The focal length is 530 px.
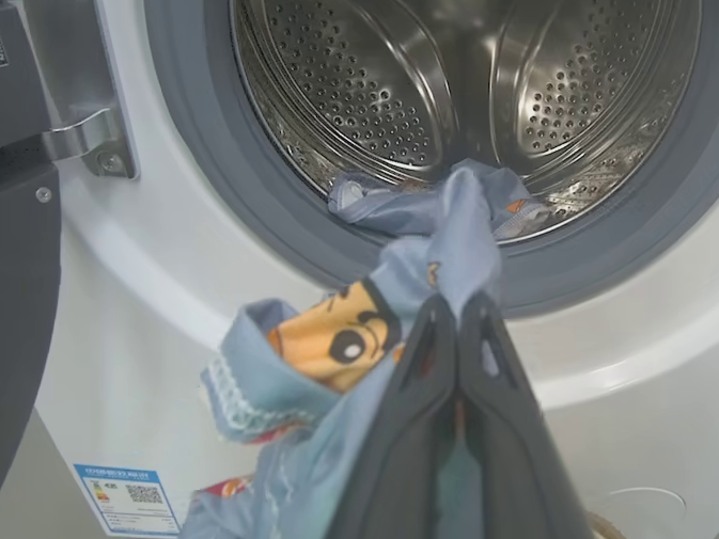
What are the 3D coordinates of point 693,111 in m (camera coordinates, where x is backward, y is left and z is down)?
(-0.268, -0.195, -0.092)

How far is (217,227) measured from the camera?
327mm

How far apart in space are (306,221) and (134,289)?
0.348 ft

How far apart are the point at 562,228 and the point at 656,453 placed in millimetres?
201

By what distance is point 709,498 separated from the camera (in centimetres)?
42.2

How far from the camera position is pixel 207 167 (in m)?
0.30

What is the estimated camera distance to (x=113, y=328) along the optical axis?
1.183 ft

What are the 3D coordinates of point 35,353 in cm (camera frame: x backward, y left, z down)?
(-28.6, 15.1, 3.9)

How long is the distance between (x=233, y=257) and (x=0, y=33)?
15.8 centimetres

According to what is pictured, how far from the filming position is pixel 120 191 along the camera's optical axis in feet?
1.04

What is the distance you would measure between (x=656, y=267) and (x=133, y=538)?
519 mm

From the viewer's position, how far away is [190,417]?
0.41 m

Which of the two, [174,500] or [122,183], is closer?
[122,183]

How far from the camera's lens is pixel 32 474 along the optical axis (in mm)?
605

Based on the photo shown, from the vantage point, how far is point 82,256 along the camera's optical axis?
33.1 centimetres

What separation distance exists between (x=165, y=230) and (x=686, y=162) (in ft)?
1.01

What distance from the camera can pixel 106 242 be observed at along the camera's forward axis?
33.1 cm

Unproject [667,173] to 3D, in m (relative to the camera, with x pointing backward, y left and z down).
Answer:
(-0.291, -0.189, -0.058)

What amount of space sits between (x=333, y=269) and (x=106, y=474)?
26.3 cm
